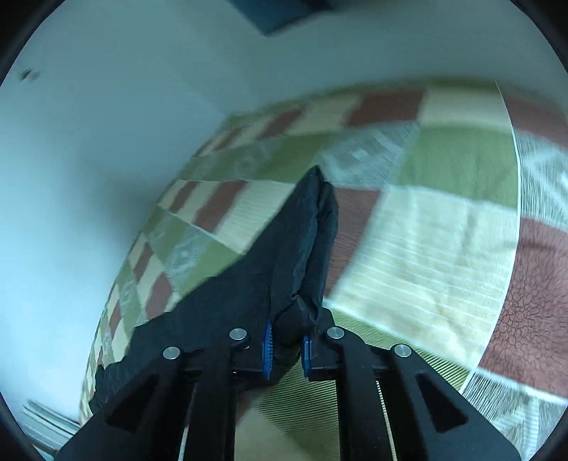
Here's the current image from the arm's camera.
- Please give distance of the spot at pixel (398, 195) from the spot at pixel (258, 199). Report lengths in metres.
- 0.186 metres
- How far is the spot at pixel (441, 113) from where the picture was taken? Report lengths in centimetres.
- 17.8 centimetres
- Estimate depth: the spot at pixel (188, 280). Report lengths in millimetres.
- 296 millimetres
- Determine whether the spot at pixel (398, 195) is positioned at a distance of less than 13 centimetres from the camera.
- no
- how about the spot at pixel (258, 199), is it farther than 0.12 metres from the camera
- yes
